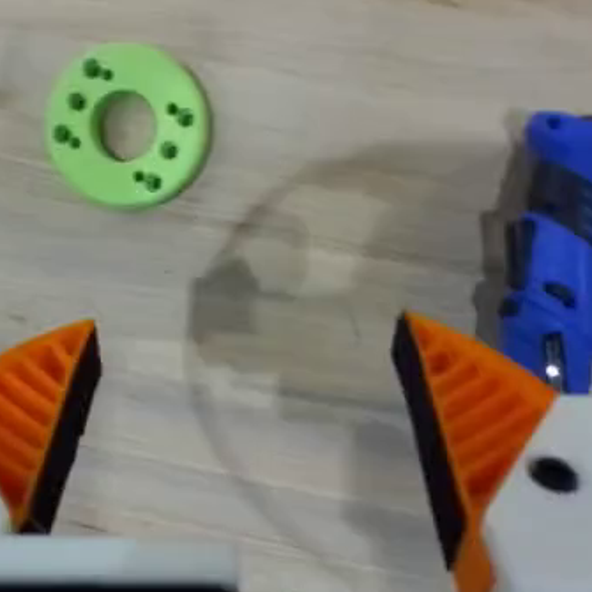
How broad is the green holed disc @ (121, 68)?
About 9.0 cm, judging by the image.
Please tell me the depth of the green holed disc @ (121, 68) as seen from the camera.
It's roughly 34.6 cm from the lens.
